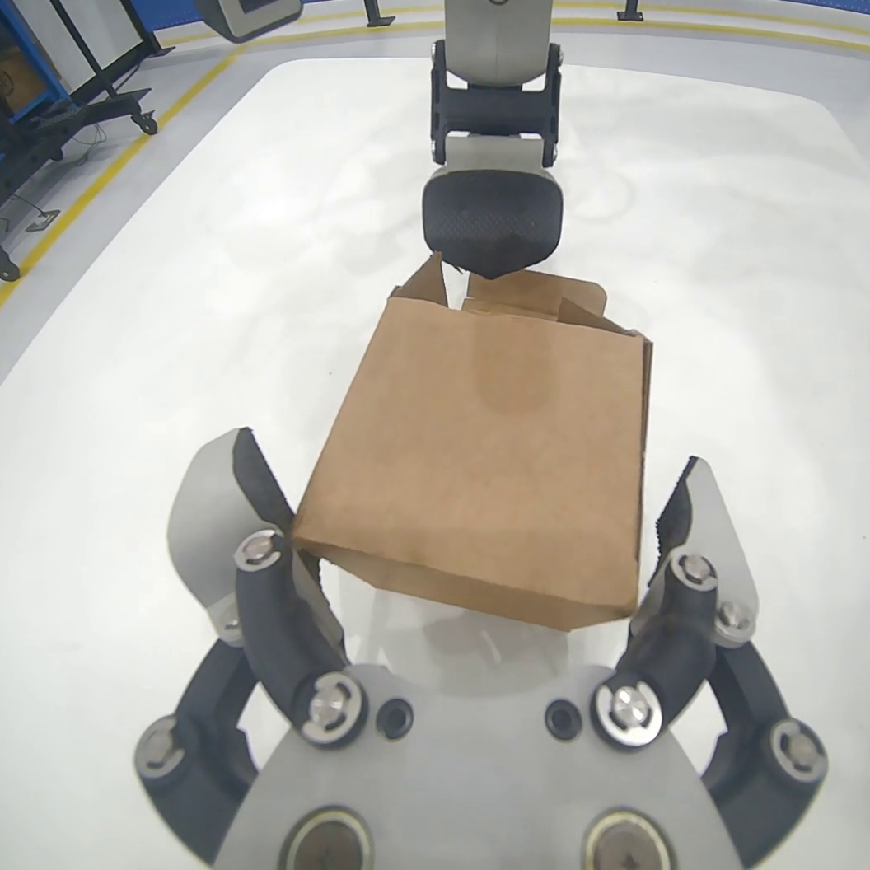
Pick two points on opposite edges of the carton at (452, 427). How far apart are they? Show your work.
Physical size ≈ 7.5 cm
Edge pixels: (342, 402), (643, 472)
Size in pixels = √((643 - 342)² + (472 - 402)²) = 309 px
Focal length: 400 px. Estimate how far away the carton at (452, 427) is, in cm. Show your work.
Depth = focal length · physical size / size in pixels = 400 · 7.5 / 309 = 9.7 cm
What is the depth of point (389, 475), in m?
0.087
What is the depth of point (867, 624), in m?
0.151
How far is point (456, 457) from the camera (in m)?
0.089
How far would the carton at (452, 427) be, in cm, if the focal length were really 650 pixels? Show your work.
Depth = focal length · physical size / size in pixels = 650 · 7.5 / 309 = 15.8 cm
